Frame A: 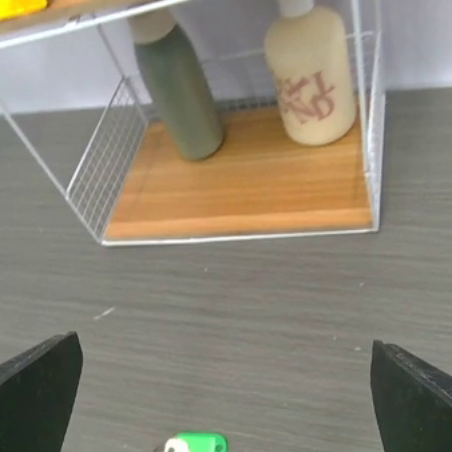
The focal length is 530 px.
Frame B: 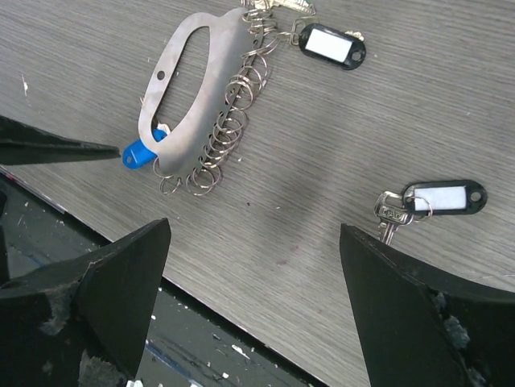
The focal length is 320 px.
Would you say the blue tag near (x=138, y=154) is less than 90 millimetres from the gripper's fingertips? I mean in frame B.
no
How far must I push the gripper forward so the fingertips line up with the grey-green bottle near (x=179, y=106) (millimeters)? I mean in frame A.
409
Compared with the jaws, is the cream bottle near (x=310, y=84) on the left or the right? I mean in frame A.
right
